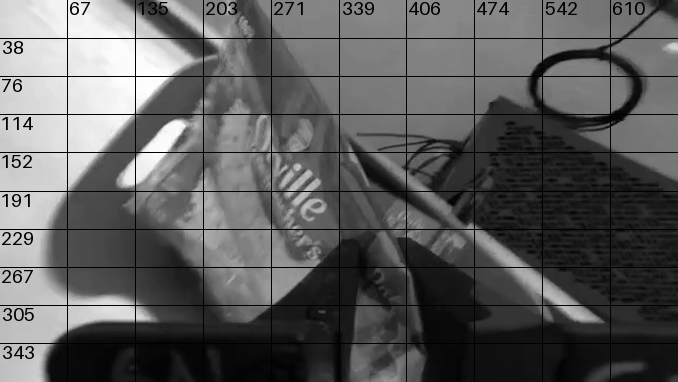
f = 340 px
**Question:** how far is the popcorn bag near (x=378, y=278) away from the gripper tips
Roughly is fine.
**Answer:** 1 cm.

